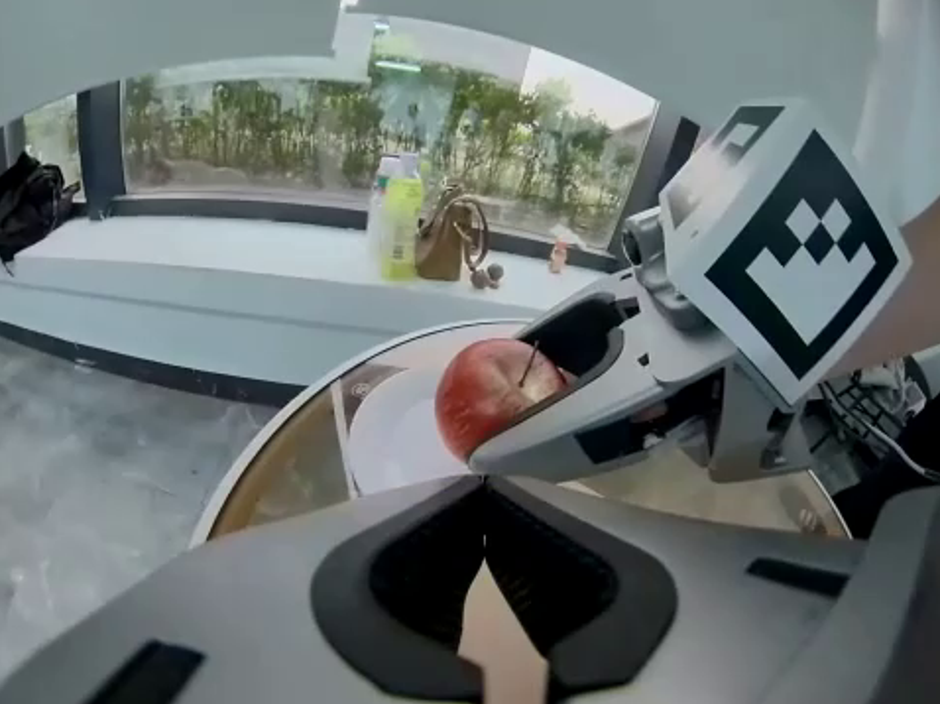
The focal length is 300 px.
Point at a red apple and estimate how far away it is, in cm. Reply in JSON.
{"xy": [488, 398], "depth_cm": 15.0}
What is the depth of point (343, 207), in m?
0.715
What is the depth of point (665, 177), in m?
0.718
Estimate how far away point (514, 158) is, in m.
0.789
